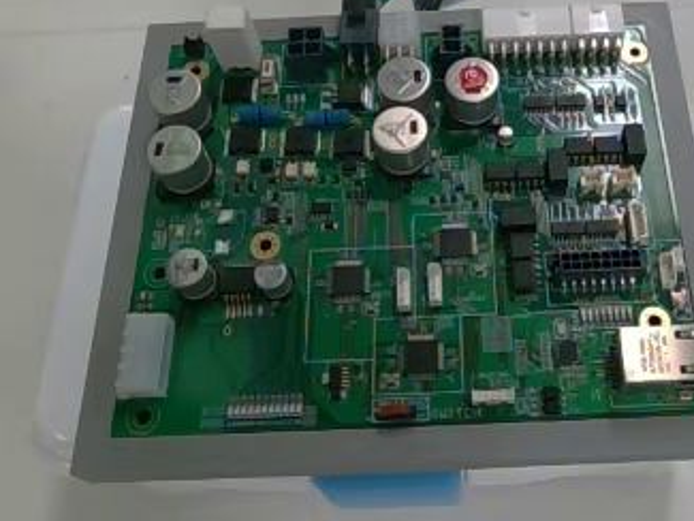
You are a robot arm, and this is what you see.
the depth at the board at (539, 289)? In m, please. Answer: From where the picture was taken, the board at (539, 289) is about 0.255 m away.
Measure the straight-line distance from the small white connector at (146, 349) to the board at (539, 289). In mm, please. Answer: distance from the small white connector at (146, 349) to the board at (539, 289) is roughly 117 mm
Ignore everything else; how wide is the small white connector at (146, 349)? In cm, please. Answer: To grasp the small white connector at (146, 349), the gripper must open about 1.5 cm.
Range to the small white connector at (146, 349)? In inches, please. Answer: Looking through the camera, the small white connector at (146, 349) is about 9.6 in away.
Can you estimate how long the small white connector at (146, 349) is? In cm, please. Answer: The span of the small white connector at (146, 349) along its longest direction is 2.4 cm.
